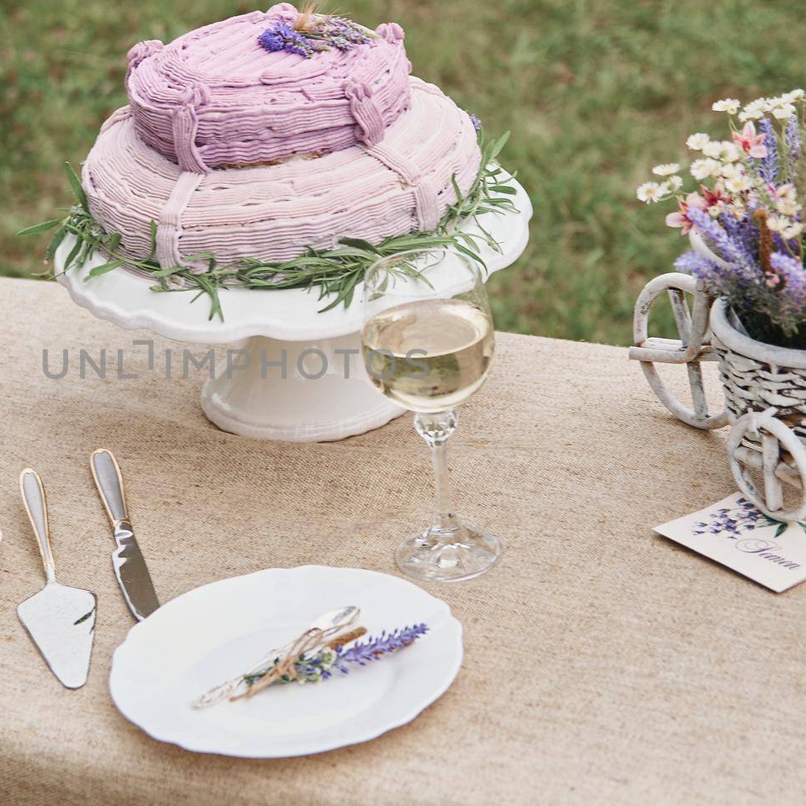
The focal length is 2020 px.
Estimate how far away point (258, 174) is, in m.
1.308
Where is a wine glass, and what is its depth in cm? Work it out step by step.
Pixel: (434, 382)
Opposite edges: (420, 251), (450, 582)
Span in pixels = sqrt((450 - 420)**2 + (582 - 251)**2) = 332 px
Actual span ~ 18.9 cm
Distance from the camera = focal length * actual span / span in pixels = 2020 * 18.9 / 332 = 115.0 cm
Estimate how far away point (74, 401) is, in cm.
144.8
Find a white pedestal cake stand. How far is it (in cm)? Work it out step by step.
Pixel: (272, 339)
Opposite edges: (82, 306), (526, 245)
Span in pixels = sqrt((526 - 82)**2 + (306 - 245)**2) = 448 px
Actual span ~ 30.3 cm
Distance from the camera = focal length * actual span / span in pixels = 2020 * 30.3 / 448 = 136.6 cm
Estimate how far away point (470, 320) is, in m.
1.146
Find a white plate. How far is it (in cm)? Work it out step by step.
Pixel: (266, 624)
Opposite edges: (111, 682), (460, 644)
Span in pixels = sqrt((460 - 111)**2 + (682 - 644)**2) = 351 px
Actual span ~ 19.6 cm
Distance from the camera = focal length * actual span / span in pixels = 2020 * 19.6 / 351 = 112.8 cm
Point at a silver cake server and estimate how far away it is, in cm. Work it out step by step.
Pixel: (55, 601)
Opposite edges: (26, 469), (75, 687)
Span in pixels = sqrt((75 - 26)**2 + (687 - 469)**2) = 223 px
Actual span ~ 13.2 cm
Distance from the camera = focal length * actual span / span in pixels = 2020 * 13.2 / 223 = 119.6 cm
